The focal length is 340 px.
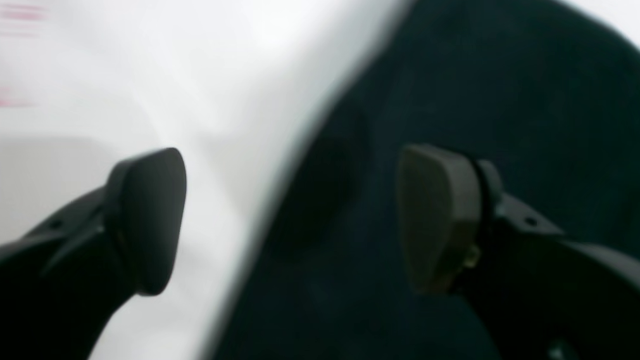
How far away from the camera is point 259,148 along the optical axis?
0.148m

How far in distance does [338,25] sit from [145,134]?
9.7 centimetres

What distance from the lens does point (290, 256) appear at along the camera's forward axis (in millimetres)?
151

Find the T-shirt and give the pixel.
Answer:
(490,72)

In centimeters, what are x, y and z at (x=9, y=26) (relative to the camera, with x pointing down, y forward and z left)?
(-7.2, 15.2, 14.5)

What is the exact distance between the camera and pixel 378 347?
149mm

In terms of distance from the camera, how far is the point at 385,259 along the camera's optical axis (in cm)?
15.3

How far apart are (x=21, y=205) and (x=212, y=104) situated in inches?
3.85

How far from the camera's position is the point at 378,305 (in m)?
0.151

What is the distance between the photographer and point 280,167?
15.0 centimetres

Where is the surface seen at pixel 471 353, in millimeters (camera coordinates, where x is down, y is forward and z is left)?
(74, 148, -64)

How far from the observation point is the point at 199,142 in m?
0.148

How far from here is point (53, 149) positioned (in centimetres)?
14.7

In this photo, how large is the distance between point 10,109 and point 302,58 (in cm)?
13.5
